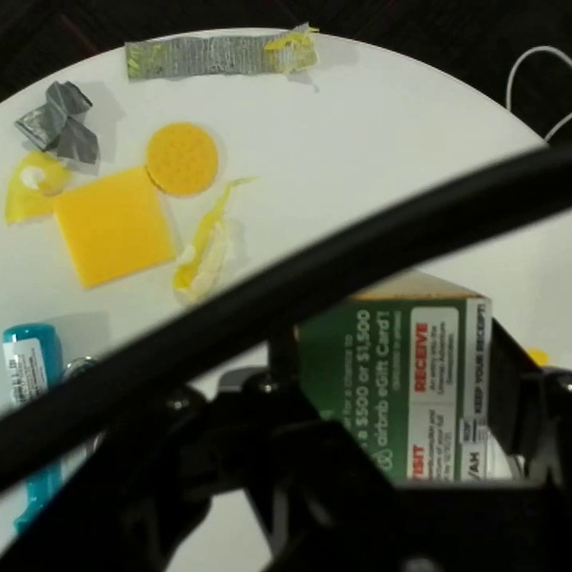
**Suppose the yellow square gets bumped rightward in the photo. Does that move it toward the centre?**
Yes.

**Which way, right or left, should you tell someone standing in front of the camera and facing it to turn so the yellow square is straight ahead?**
Right.

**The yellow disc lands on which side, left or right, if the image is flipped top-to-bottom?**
Left.

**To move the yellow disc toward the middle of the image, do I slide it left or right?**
Right.

